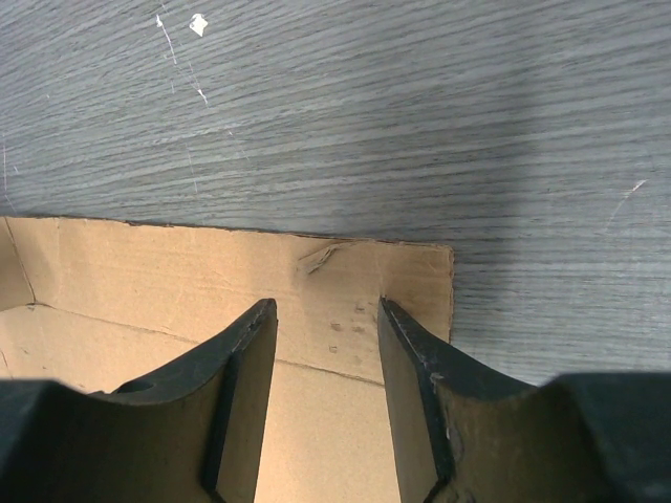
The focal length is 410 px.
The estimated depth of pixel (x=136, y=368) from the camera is 9.2 in.
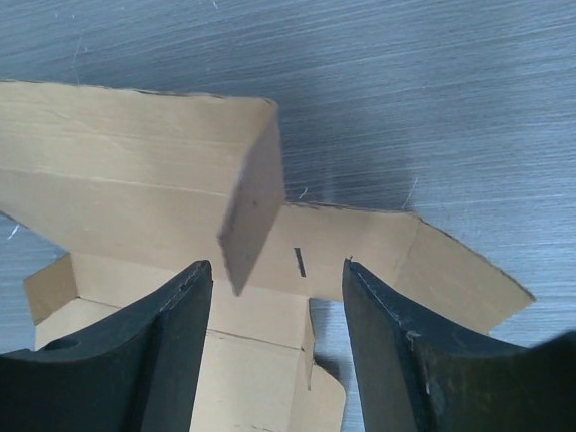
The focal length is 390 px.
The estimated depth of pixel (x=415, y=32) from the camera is 12.7 in.
